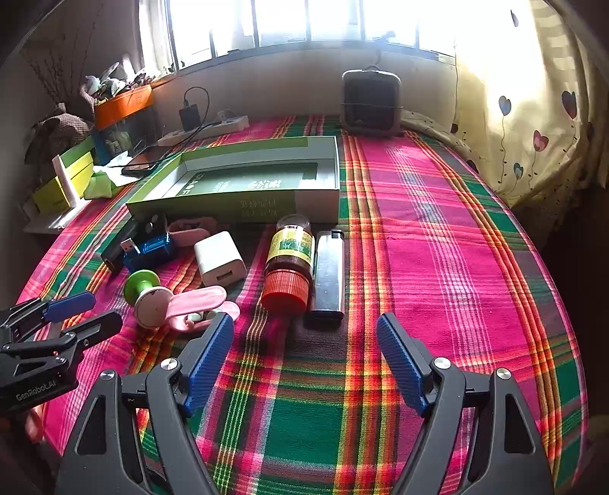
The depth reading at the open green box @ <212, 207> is two hundred ten millimetres.
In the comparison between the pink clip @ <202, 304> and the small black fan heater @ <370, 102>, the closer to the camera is the pink clip.
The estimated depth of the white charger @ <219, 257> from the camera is one hundred sixty-four millimetres.
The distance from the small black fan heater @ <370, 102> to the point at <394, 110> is forty-six millimetres.
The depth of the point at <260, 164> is three hundred sixteen millimetres.
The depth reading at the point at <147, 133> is five hundred eighty-five millimetres.
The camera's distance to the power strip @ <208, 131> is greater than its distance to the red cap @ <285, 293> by three hundred sixty-four millimetres.
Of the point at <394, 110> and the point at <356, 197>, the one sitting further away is the point at <394, 110>.
